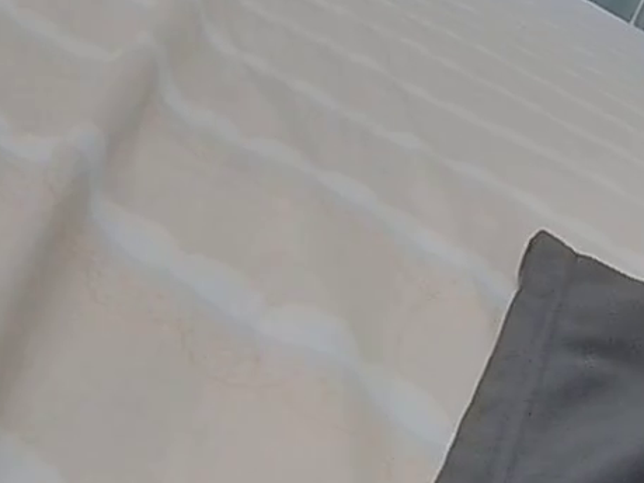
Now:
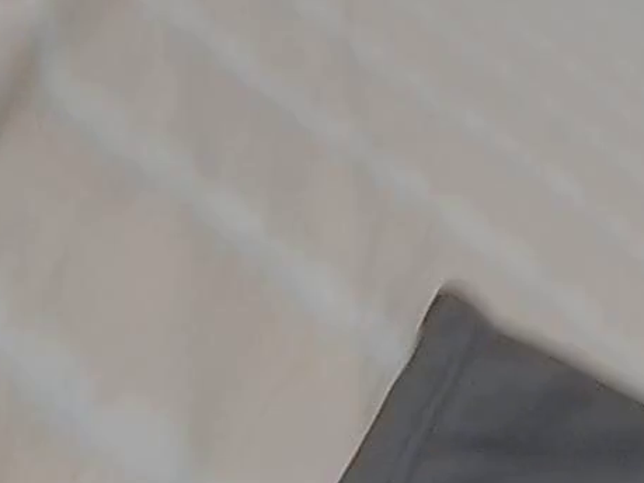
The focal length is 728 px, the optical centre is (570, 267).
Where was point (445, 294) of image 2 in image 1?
[538, 238]
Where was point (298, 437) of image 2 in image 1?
[442, 340]
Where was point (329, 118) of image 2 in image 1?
[400, 131]
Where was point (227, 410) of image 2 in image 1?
[379, 319]
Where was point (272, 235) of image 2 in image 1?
[381, 205]
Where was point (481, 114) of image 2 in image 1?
[523, 133]
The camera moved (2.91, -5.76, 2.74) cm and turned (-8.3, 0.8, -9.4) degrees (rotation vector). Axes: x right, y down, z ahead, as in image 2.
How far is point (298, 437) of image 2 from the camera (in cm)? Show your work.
Match in image 1: (442, 340)
Lens distortion: too large to triangulate
Estimated depth ≈ 17.3 cm
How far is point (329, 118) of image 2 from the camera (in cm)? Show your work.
Match in image 1: (400, 131)
Lens distortion: too large to triangulate
Estimated depth ≈ 27.0 cm
